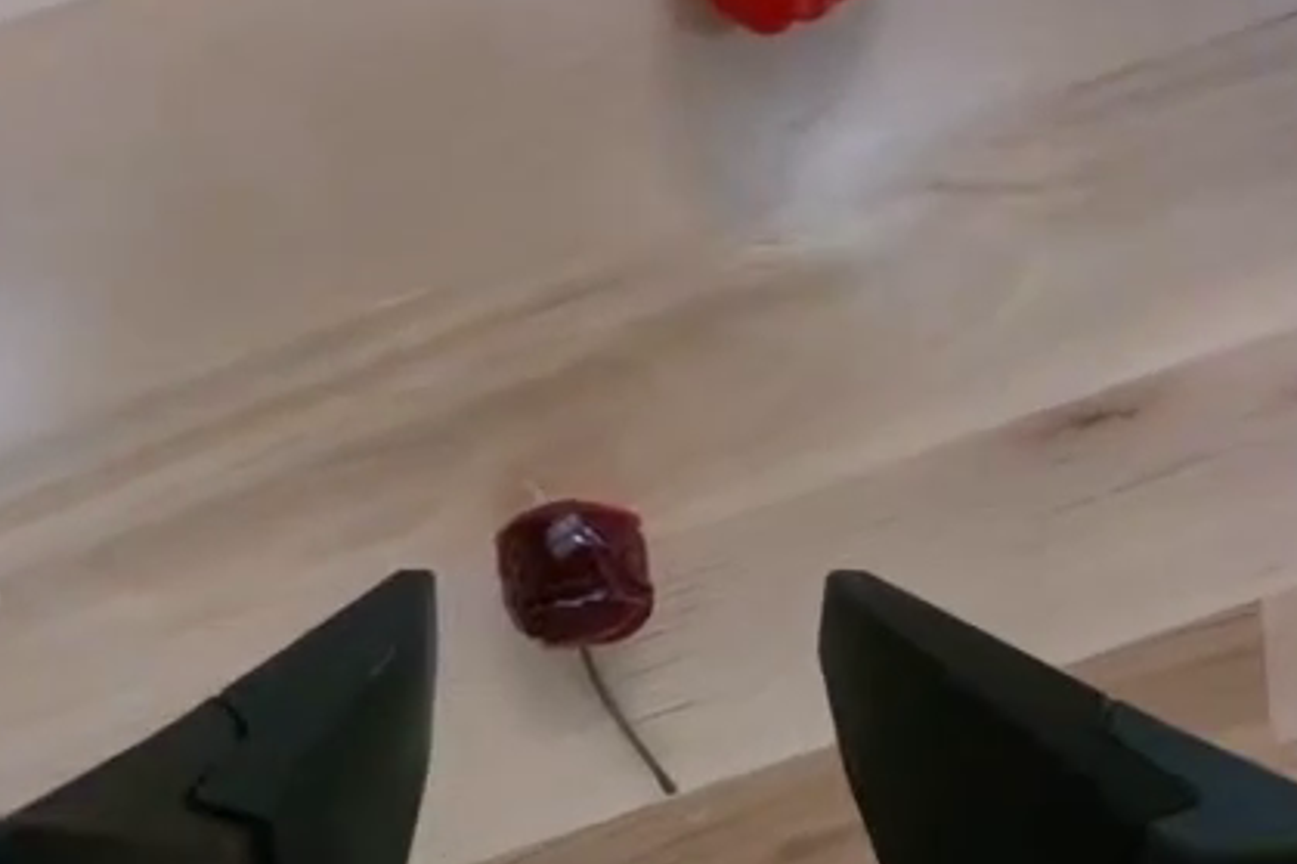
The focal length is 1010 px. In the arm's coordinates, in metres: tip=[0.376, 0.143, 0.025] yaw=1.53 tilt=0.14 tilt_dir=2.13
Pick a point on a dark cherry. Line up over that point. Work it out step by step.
Dark cherry: pixel (574, 571)
Going straight down, the gripper lands at: (621, 560)
Error right in the picture ≈ -0.006 m
Error up in the picture ≈ -0.001 m
Picture right, in the arm's axes = (cos(yaw), sin(yaw)) = (cos(1.53), sin(1.53)) = (0.041, 0.999)
Picture up, in the arm's axes = (-sin(yaw), cos(yaw)) = (-0.999, 0.041)
Move = error right * picture right + error up * picture up = -0.006 * (0.041, 0.999) + (-0.001) * (-0.999, 0.041) = (0.001, -0.006) m
Goal = tip + move = (0.376, 0.143) + (0.001, -0.006) = (0.377, 0.137) m
Length of the move = sqrt(0.001^2 + (-0.006)^2) = 0.006 m
Lined up before the move (within 0.02 m)? 0.006 < 0.02, so yes
